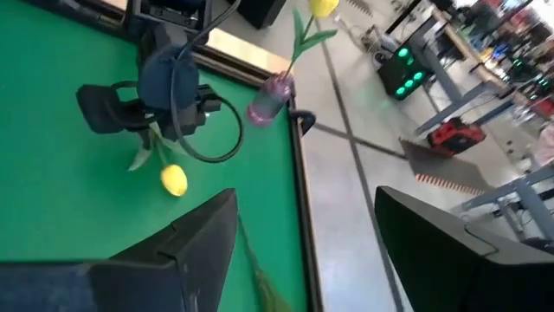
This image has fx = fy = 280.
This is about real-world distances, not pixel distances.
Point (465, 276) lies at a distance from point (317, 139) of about 2.07 meters.
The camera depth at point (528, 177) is 2.36 meters.
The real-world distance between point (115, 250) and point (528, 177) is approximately 3.09 meters.
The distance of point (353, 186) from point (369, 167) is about 0.32 meters.
